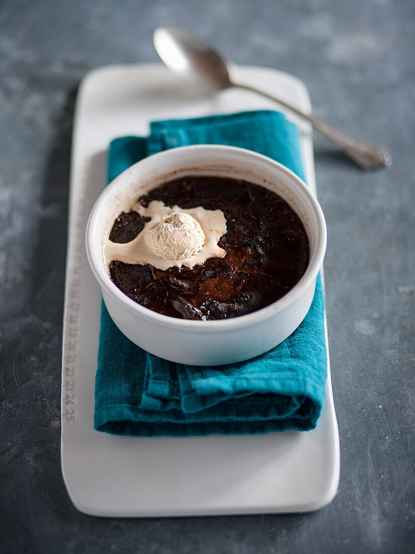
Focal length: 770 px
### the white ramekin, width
About 131 millimeters, judging by the image.

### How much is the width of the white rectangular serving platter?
150 millimeters, roughly.

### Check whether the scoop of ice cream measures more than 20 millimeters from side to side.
yep

